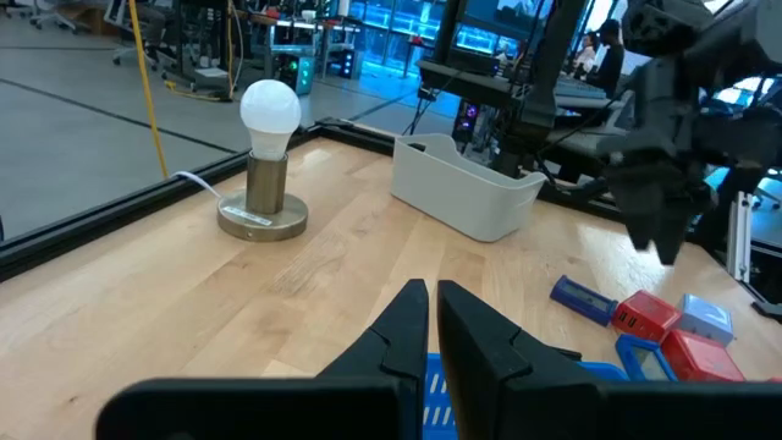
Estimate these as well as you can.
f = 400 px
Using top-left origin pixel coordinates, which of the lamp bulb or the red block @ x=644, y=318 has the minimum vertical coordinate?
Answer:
the lamp bulb
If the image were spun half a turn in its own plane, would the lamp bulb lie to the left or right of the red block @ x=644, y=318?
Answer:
right
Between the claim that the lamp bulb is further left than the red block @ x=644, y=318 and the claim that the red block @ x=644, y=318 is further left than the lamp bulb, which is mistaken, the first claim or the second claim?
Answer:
the second claim
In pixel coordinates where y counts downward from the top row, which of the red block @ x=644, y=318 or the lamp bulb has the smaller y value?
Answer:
the lamp bulb
